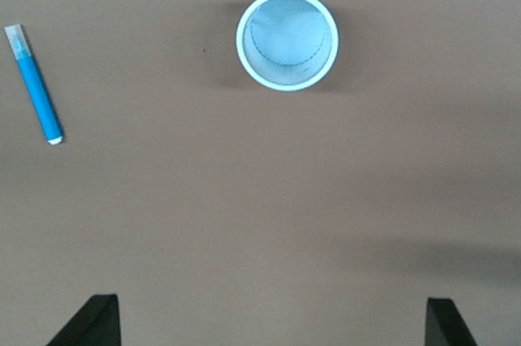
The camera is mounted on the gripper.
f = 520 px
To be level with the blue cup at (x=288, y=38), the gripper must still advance 407 mm.
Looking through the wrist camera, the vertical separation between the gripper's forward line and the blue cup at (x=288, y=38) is 102 mm up.
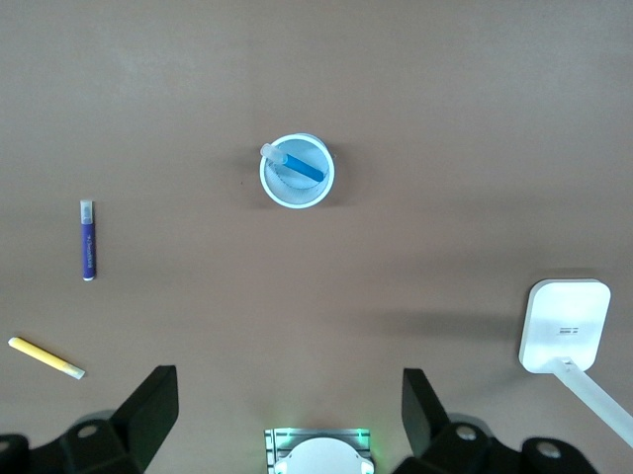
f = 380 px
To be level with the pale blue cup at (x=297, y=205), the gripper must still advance 329 mm.
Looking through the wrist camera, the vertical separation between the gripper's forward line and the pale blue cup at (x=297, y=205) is 63 mm up.
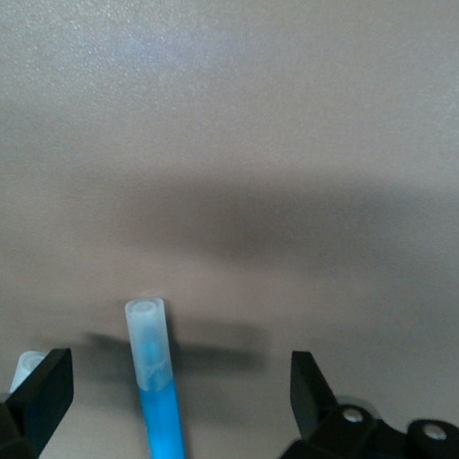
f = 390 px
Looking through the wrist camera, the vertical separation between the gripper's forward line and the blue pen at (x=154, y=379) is 4 mm down.
